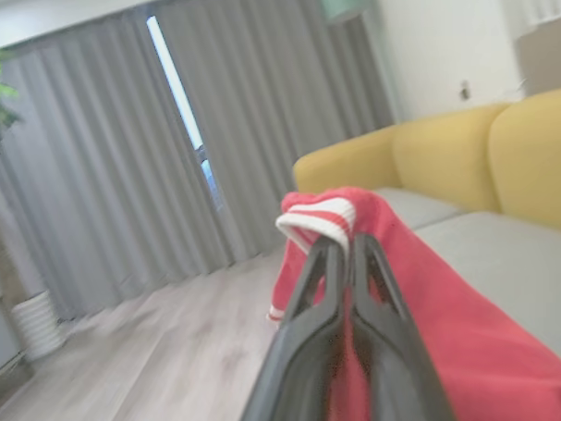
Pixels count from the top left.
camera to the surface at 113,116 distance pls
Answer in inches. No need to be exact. Its depth is about 141 inches.
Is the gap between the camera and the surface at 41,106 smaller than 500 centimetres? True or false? true
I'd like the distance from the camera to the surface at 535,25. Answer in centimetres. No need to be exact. Close to 161 centimetres.
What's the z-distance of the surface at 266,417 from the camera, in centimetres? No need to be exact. About 6 centimetres.
